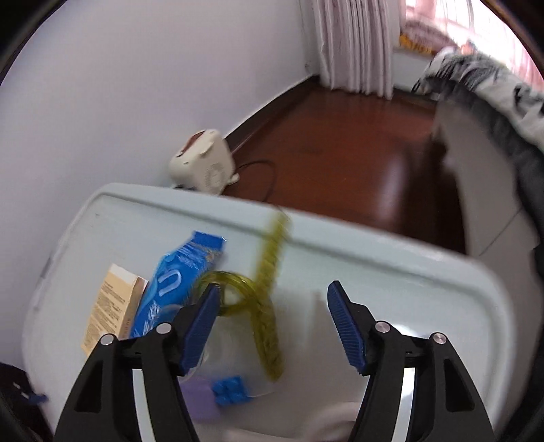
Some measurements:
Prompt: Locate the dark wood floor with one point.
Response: [357, 152]

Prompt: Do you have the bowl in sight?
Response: No

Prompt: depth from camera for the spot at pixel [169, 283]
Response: The camera is 0.143 metres from the spot at pixel [169, 283].

